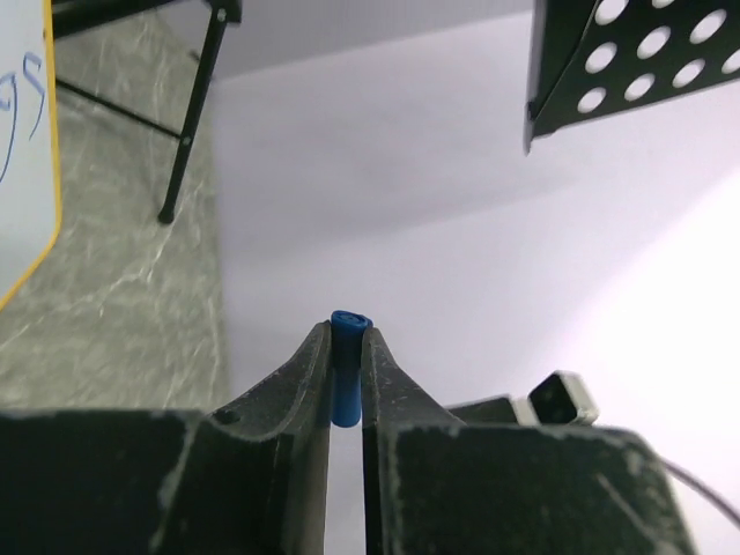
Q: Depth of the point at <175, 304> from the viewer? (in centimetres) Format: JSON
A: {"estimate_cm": 59.1}
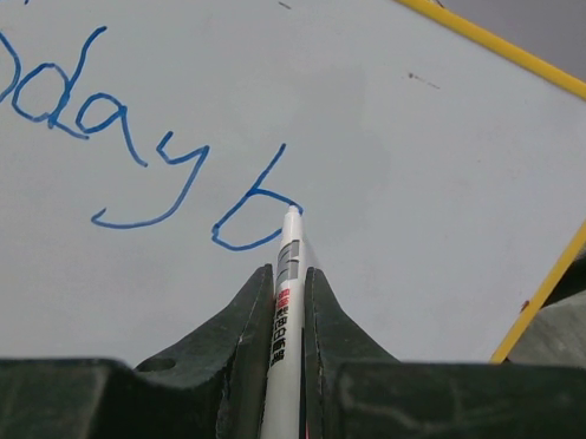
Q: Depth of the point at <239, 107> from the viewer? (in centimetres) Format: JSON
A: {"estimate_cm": 22.1}
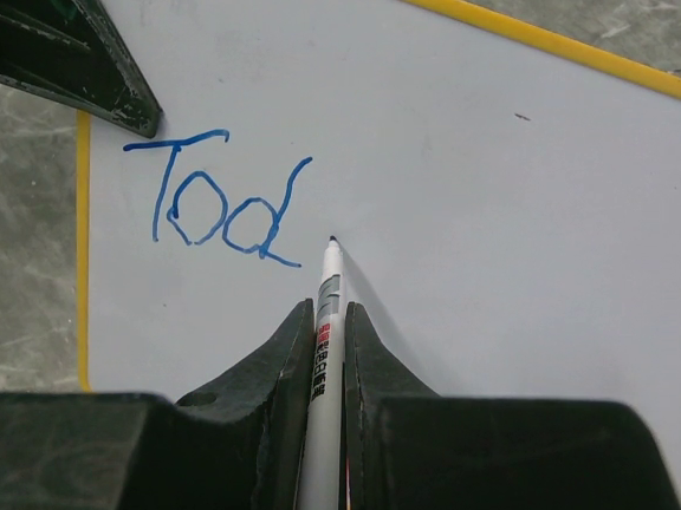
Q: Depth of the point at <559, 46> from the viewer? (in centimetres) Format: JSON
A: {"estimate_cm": 15.0}
